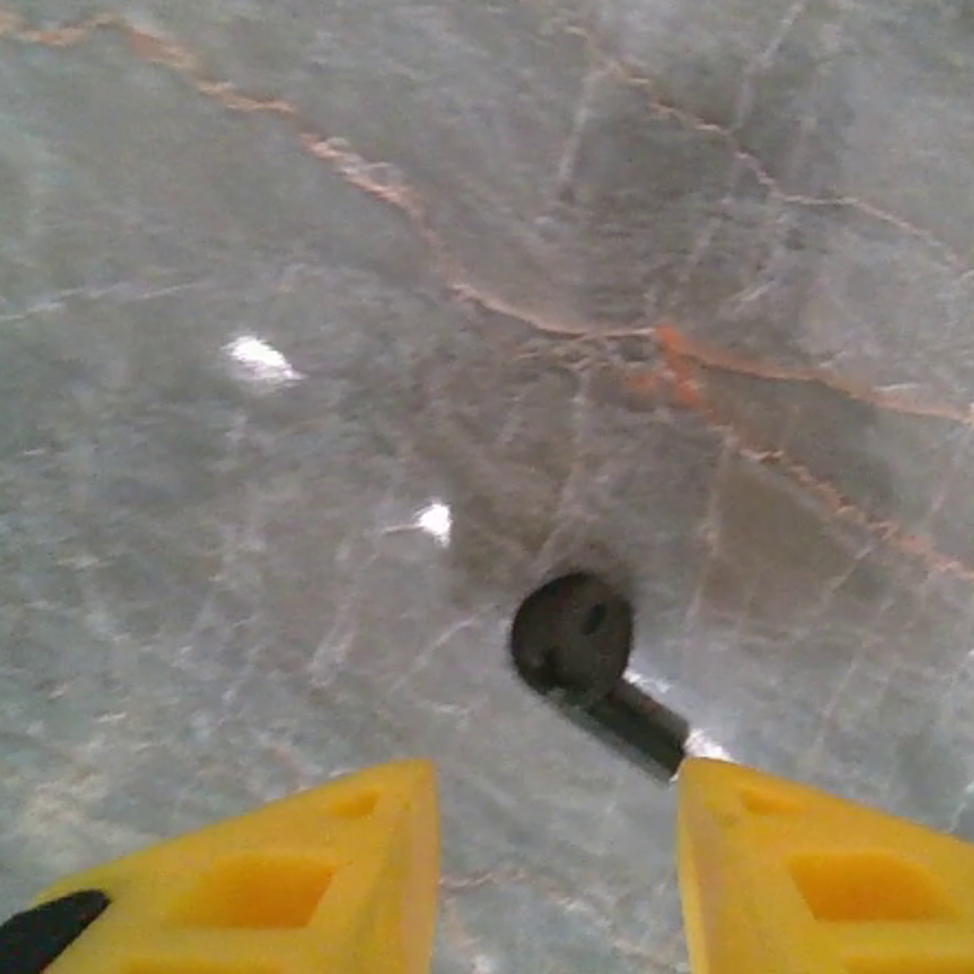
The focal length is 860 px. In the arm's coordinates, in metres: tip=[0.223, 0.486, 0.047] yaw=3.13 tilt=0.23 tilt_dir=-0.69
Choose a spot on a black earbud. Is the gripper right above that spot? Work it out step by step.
Black earbud: pixel (580, 643)
Going straight down, the gripper lands at: (581, 712)
Offset right in the picture ≈ 0.000 m
Offset up in the picture ≈ 0.009 m
Picture right, in the arm's axes = (cos(yaw), sin(yaw)) = (cos(3.13), sin(3.13)) = (-1.000, 0.012)
Picture up, in the arm's axes = (-sin(yaw), cos(yaw)) = (-0.012, -1.000)
Move = offset right · picture right + offset up · picture up = 0.000 · (-1.000, 0.012) + 0.009 · (-0.012, -1.000) = (0.000, -0.009) m
Target = tip + move = (0.223, 0.486) + (0.000, -0.009) = (0.223, 0.477) m
Distance to move = √(0.000² + (-0.009)²) = 0.009 m
Lined up (within 0.02 m)? 0.009 < 0.02, so yes
